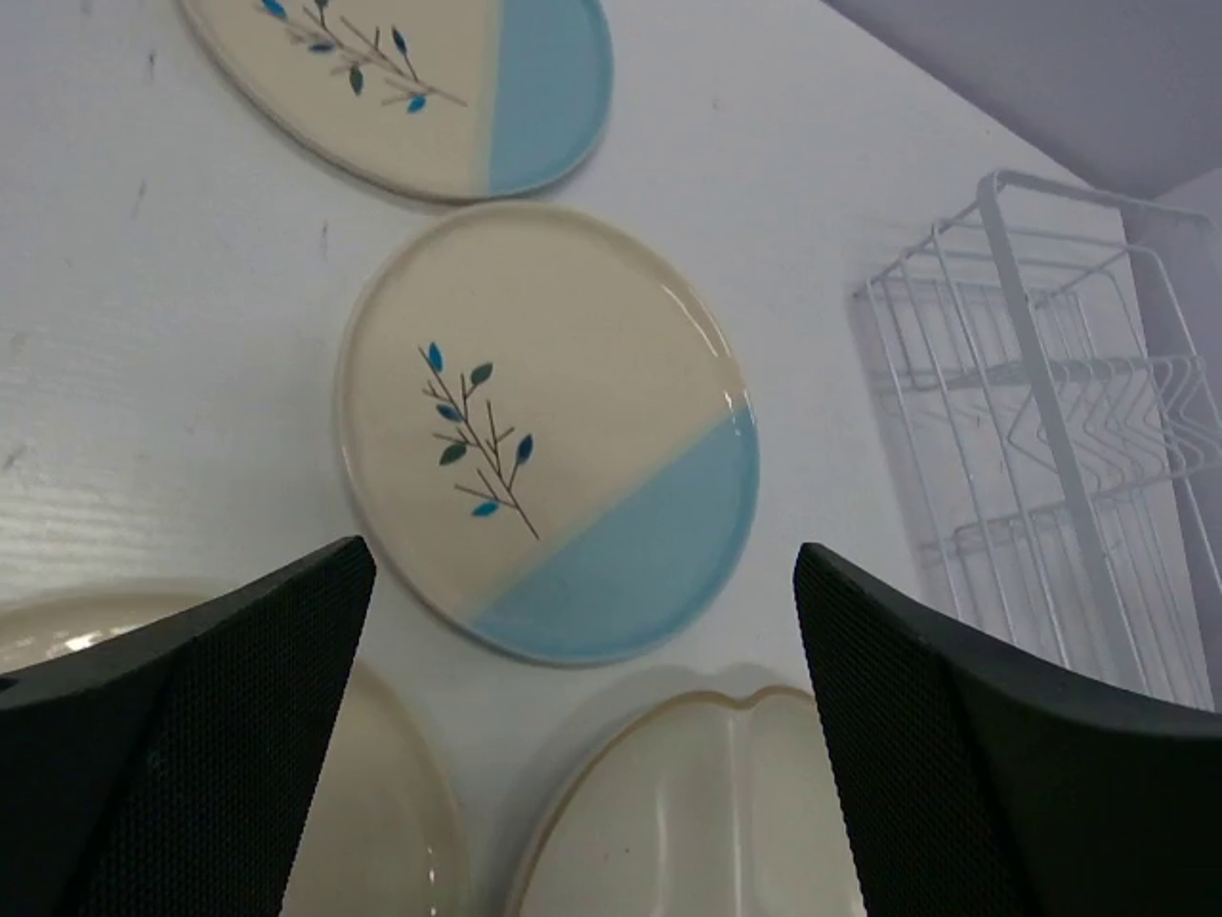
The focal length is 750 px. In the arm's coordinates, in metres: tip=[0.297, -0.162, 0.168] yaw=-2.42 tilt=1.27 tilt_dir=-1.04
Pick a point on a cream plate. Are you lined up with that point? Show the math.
Cream plate: at (707, 810)
Spot straight below the gripper: (373, 625)
Error right in the picture: about 0.156 m
Error up in the picture: about -0.069 m
Picture right, in the arm's axes = (cos(yaw), sin(yaw)) = (cos(-2.42), sin(-2.42)) = (-0.751, -0.661)
Picture up, in the arm's axes = (-sin(yaw), cos(yaw)) = (0.661, -0.751)
Move = error right * picture right + error up * picture up = 0.156 * (-0.751, -0.661) + (-0.069) * (0.661, -0.751) = (-0.163, -0.051) m
Target = tip + move = (0.297, -0.162) + (-0.163, -0.051) = (0.134, -0.213) m
Distance to move = sqrt((-0.163)^2 + (-0.051)^2) = 0.171 m
Lined up (within 0.02 m)? 0.171 >= 0.02, so no
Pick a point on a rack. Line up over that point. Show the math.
Rack: at (1058, 444)
Spot straight below the gripper: (373, 625)
Error right in the picture: about 0.283 m
Error up in the picture: about 0.096 m
Picture right, in the arm's axes = (cos(yaw), sin(yaw)) = (cos(-2.42), sin(-2.42)) = (-0.751, -0.661)
Picture up, in the arm's axes = (-sin(yaw), cos(yaw)) = (0.661, -0.751)
Move = error right * picture right + error up * picture up = 0.283 * (-0.751, -0.661) + 0.096 * (0.661, -0.751) = (-0.149, -0.259) m
Target = tip + move = (0.297, -0.162) + (-0.149, -0.259) = (0.148, -0.421) m
Distance to move = sqrt((-0.149)^2 + (-0.259)^2) = 0.299 m
Already lined up (within 0.02 m)? 0.299 >= 0.02, so no
